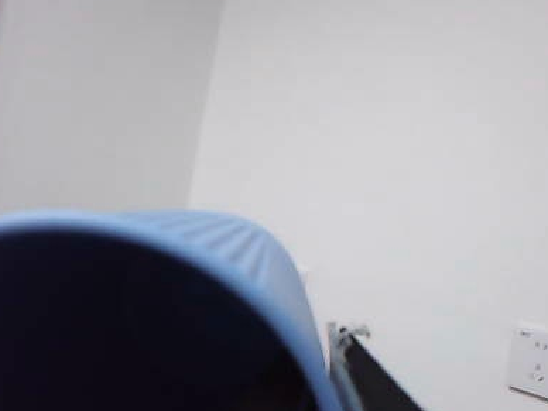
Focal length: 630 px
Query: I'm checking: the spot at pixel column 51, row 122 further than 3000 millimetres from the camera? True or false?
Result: false
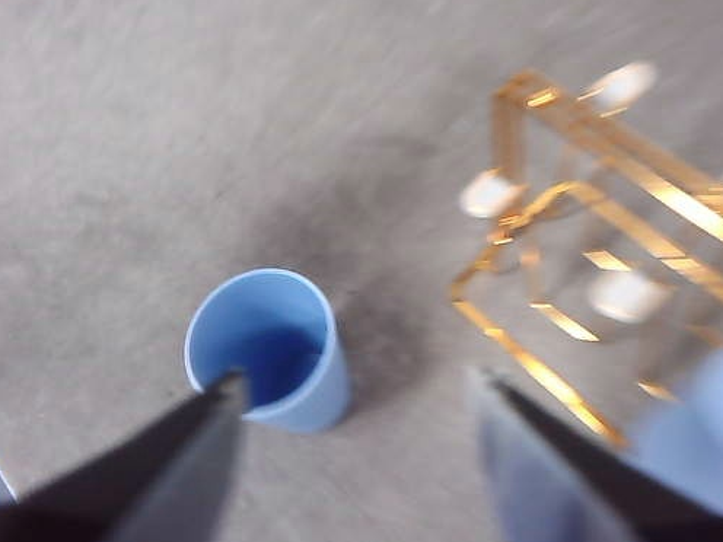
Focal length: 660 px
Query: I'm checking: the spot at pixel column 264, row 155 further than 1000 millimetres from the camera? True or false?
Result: false
